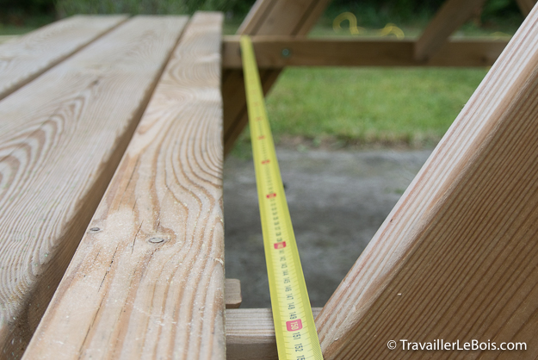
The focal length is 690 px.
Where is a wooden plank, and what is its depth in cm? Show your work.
Pixel: (359, 52)
Opposite edges: (222, 52), (501, 52)
Size in pixels = 501 − 222 = 279 px
Real size ≈ 75.0 cm
Depth = focal length × real size / size in pixels = 690 × 75.0 / 279 = 185.5 cm
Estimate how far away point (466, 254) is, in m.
0.94
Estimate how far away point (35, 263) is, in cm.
97.1
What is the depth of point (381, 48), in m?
1.85
